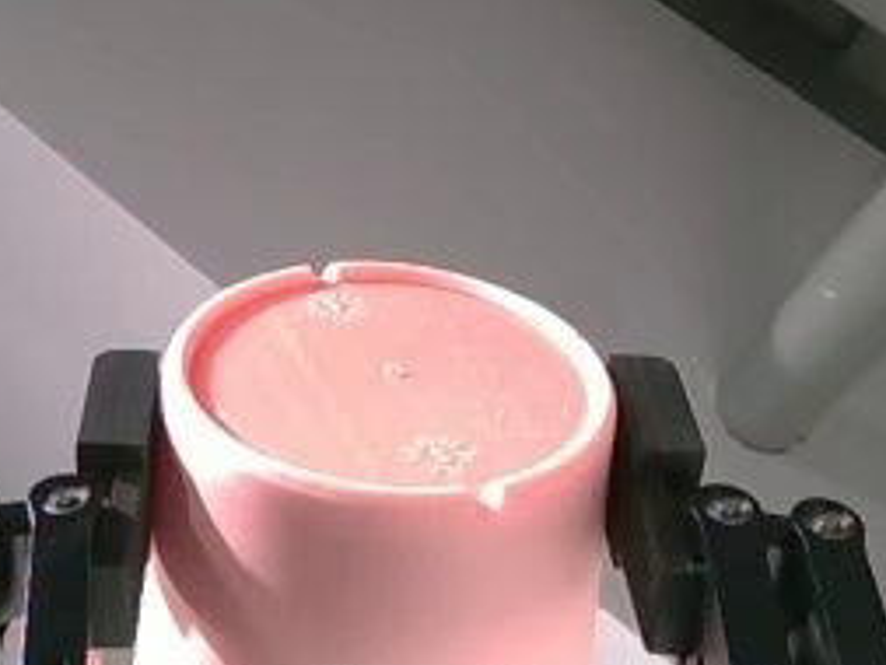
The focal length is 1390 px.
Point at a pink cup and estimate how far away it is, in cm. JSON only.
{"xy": [386, 428], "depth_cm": 16.3}
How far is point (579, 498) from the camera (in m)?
0.16
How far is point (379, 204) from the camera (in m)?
0.71
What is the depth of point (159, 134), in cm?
70.3
